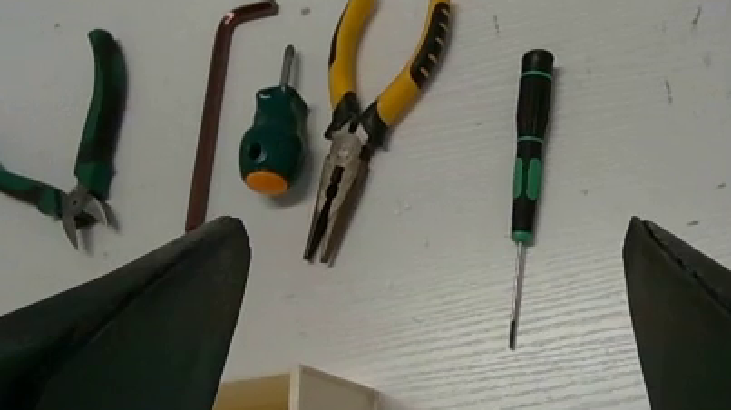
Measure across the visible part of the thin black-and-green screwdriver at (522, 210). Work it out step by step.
Real span ≈ 14.8 cm
Endpoints: (509, 347), (539, 49)
Span in pixels = √((539 - 509)² + (347 - 49)²) = 300 px
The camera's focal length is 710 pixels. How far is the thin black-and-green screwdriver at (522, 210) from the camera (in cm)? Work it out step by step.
Distance = focal length · real span / span in pixels = 710 · 14.8 / 300 = 35.0 cm
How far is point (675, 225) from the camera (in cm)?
32.1
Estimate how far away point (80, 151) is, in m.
0.431
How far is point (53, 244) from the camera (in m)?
0.428
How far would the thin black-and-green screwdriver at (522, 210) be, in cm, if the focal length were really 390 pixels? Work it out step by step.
Distance = focal length · real span / span in pixels = 390 · 14.8 / 300 = 19.2 cm
